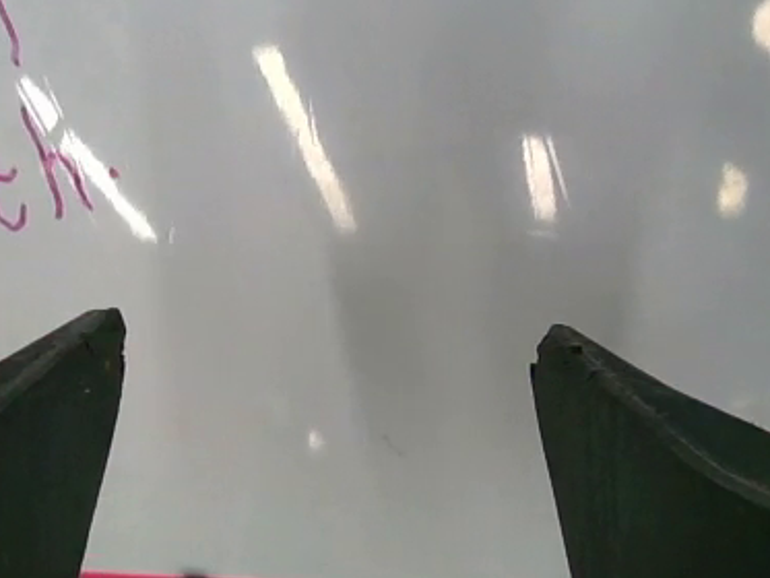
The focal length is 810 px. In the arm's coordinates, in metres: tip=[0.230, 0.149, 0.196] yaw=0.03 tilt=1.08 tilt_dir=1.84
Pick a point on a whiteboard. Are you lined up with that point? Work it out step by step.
Whiteboard: at (389, 73)
Spot straight below the gripper: (467, 353)
Offset right in the image ≈ -0.007 m
Offset up in the image ≈ 0.071 m
Image right, in the arm's axes = (cos(yaw), sin(yaw)) = (cos(0.03), sin(0.03)) = (1.000, 0.030)
Image up, in the arm's axes = (-sin(yaw), cos(yaw)) = (-0.030, 1.000)
Move = offset right × image right + offset up × image up = -0.007 × (1.000, 0.030) + 0.071 × (-0.030, 1.000) = (-0.009, 0.071) m
New position = tip + move = (0.230, 0.149) + (-0.009, 0.071) = (0.221, 0.220) m
Length of the move = √((-0.009)² + 0.071²) = 0.072 m
Lined up (within 0.02 m)? 0.072 ≥ 0.02, so no
